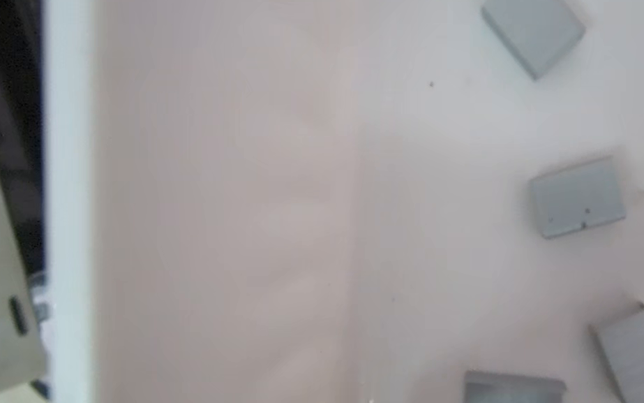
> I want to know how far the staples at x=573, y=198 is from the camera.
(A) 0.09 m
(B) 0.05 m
(A)
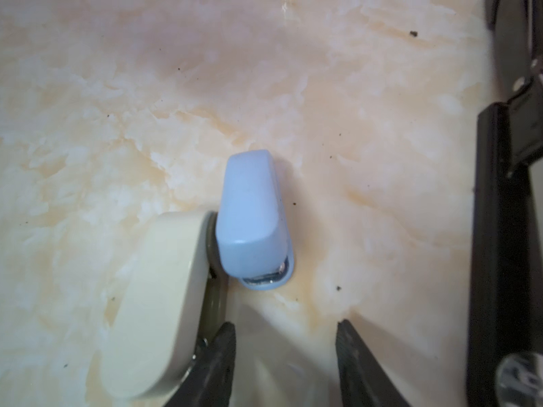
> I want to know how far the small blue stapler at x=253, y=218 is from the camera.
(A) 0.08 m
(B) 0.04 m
(A)
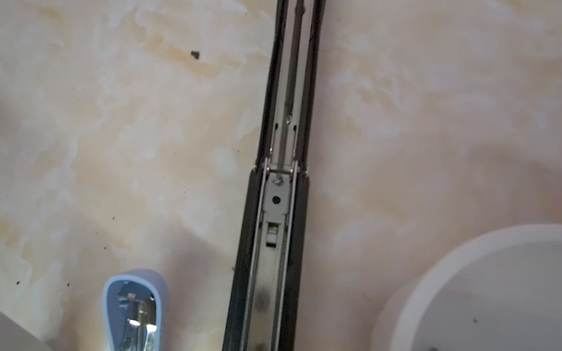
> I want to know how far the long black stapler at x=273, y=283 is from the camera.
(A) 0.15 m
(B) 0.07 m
(A)
